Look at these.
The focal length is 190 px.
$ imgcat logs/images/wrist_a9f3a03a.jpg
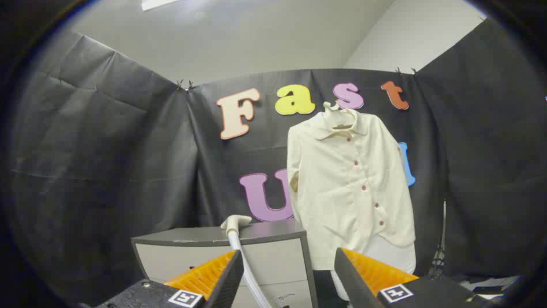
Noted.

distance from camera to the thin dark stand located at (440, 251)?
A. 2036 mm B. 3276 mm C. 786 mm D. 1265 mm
C

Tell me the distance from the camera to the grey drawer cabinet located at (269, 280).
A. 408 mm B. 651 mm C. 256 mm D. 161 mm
A

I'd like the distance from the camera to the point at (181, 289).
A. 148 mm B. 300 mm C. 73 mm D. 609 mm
C

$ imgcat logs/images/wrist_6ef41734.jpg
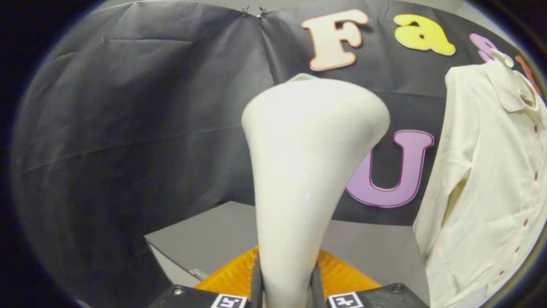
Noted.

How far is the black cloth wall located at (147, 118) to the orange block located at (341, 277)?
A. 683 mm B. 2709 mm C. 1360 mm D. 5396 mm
A

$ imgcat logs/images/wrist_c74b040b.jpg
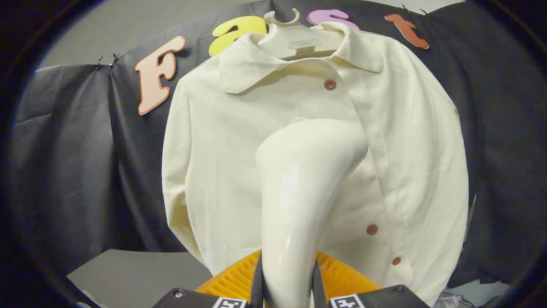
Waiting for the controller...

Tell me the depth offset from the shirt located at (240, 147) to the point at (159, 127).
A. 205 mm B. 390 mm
B

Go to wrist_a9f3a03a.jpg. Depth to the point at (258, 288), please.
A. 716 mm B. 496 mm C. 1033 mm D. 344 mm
D

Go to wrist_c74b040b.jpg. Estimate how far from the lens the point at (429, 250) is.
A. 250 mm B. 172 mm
B

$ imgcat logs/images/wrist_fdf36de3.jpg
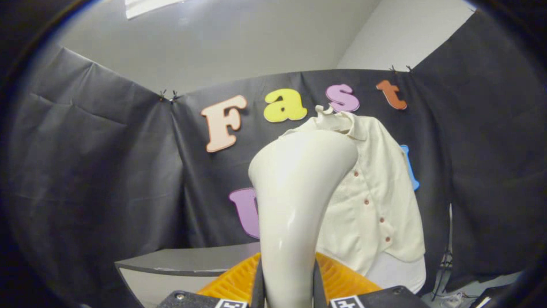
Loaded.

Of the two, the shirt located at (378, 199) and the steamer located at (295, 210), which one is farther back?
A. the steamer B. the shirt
B

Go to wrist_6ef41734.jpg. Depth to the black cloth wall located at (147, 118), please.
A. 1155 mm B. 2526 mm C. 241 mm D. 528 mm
D

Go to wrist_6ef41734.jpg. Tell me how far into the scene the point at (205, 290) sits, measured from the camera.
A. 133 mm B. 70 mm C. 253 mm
B

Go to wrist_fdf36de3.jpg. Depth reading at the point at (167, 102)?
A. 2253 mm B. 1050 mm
B

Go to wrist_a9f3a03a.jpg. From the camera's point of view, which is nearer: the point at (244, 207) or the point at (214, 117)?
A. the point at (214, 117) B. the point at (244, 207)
B

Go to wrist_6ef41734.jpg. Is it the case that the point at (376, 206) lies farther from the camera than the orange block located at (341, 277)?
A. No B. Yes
B

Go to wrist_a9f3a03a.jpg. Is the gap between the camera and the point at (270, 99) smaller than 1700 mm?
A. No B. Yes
B

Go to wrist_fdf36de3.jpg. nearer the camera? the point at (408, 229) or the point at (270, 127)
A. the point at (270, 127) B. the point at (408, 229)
B

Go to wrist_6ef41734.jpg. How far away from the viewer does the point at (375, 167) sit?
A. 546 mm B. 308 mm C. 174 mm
A

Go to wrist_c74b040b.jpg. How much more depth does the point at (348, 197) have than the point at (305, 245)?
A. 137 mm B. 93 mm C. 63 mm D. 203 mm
B

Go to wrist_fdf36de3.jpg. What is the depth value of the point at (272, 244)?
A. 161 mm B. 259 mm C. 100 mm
C

